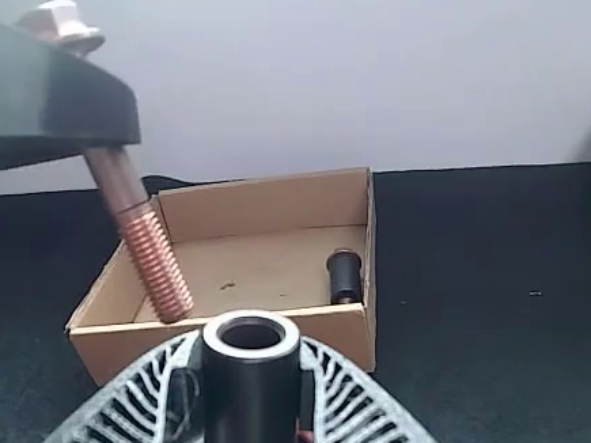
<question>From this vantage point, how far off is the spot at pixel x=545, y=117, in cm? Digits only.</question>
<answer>44.9</answer>
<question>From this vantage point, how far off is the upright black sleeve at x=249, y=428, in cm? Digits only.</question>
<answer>11.9</answer>
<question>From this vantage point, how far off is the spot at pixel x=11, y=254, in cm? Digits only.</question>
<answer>49.3</answer>
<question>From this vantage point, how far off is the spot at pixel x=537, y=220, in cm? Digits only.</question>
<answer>40.3</answer>
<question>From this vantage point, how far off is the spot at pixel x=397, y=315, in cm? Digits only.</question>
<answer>34.5</answer>
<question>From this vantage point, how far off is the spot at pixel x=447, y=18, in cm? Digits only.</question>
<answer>43.1</answer>
